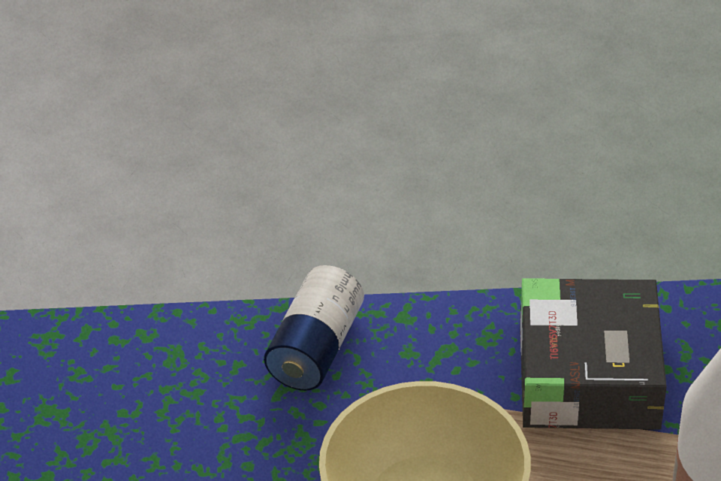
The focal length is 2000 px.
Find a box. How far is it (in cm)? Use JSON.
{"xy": [591, 354], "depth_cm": 100.7}
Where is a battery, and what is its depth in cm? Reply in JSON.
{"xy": [314, 328], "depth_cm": 102.8}
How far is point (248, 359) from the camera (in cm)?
105.6
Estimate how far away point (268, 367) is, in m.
1.036
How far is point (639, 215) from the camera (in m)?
2.312
